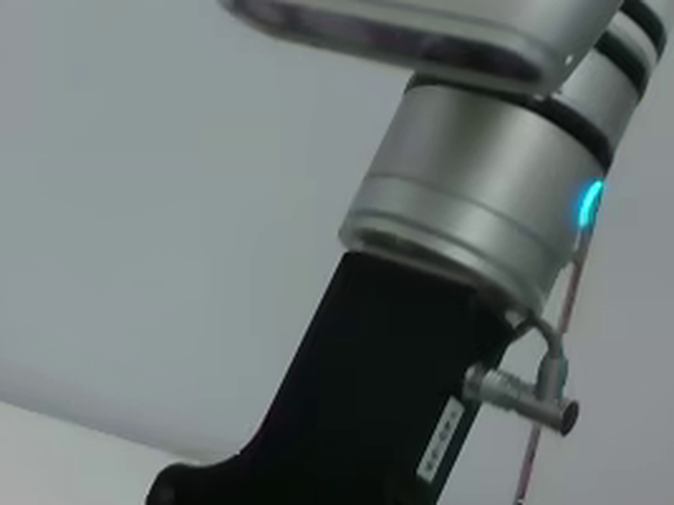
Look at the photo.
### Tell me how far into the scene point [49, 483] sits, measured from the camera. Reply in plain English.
About 0.769 m.

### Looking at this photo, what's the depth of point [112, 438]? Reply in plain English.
Point [112, 438] sits about 0.883 m away.

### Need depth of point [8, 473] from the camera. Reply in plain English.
I'd estimate 0.773 m.

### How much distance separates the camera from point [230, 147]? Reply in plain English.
About 0.868 m from the camera.

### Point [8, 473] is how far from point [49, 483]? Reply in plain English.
About 0.022 m, straight-line.

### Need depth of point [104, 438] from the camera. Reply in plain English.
0.880 m or so.

